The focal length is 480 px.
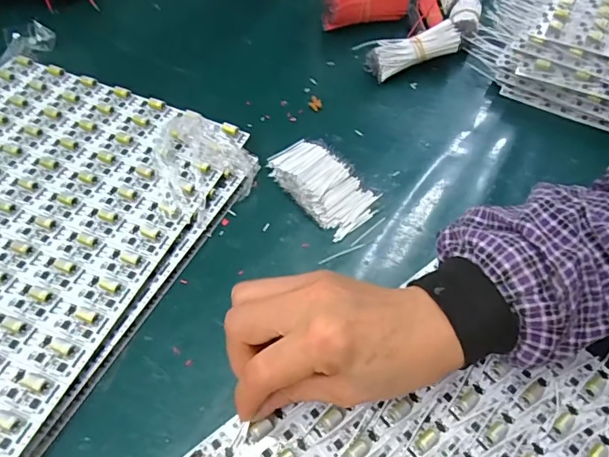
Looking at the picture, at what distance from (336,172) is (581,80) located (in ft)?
0.790

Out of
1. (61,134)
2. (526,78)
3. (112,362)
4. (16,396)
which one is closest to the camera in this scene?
(16,396)

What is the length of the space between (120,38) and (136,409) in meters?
0.381

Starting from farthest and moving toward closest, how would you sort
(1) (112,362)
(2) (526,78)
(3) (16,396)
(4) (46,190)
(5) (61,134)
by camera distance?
(2) (526,78)
(5) (61,134)
(4) (46,190)
(1) (112,362)
(3) (16,396)

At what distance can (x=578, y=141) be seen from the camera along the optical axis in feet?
1.374

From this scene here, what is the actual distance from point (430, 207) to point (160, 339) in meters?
0.223

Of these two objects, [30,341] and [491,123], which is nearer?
[30,341]

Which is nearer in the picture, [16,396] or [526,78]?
[16,396]

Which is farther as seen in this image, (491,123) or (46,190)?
(491,123)

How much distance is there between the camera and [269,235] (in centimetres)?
36.4

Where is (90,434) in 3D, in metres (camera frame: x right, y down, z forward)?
(-0.124, 0.120, 0.283)

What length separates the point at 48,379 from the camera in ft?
0.910

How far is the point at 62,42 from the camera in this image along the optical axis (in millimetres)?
493

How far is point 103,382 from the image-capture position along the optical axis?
11.79 inches

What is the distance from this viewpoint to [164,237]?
337 mm

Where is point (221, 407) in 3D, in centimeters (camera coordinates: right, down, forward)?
(-5.0, 10.8, 29.1)

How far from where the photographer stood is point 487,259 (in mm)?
268

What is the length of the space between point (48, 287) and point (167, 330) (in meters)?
0.078

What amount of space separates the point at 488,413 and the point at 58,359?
25.8 centimetres

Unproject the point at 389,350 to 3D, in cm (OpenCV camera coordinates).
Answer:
(4.3, 6.1, 23.7)

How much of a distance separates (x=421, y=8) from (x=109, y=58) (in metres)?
0.332

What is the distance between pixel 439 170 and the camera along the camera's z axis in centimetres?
39.8

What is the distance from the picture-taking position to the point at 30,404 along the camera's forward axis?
273 mm
